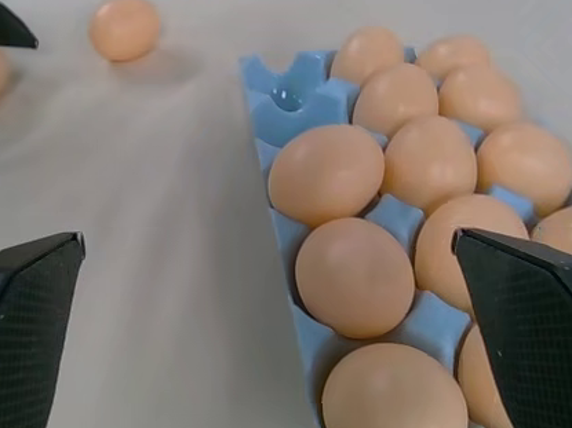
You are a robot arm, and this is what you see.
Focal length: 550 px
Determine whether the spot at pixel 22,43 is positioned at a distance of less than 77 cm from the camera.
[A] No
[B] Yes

B

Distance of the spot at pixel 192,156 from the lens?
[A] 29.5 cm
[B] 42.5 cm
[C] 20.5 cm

A

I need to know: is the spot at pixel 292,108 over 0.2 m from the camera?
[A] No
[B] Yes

B

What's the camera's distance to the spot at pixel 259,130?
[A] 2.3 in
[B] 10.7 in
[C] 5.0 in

B

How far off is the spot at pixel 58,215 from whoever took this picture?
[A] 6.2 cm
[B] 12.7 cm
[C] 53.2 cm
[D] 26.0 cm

D

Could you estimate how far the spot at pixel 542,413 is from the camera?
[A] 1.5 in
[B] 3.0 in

B

